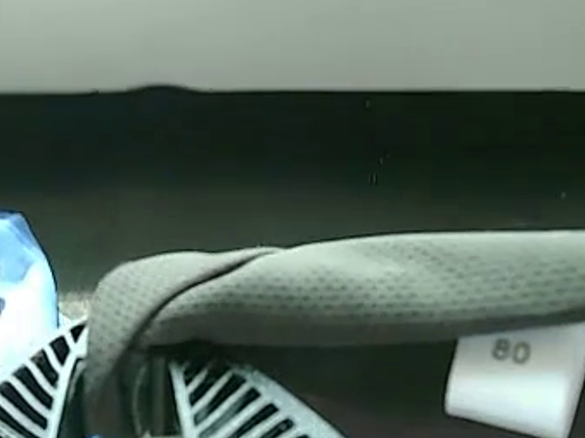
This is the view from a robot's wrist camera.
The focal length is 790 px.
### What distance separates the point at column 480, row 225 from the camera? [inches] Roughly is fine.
Estimated at 23in.

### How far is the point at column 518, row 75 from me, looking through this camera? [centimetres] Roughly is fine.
67cm, roughly.

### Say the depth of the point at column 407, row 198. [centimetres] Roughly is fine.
The camera is 59cm from the point at column 407, row 198.

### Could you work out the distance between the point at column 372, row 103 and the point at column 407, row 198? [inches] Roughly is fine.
Roughly 4in.

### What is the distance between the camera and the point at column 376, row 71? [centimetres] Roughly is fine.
About 67cm.

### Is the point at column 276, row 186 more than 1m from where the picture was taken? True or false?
false

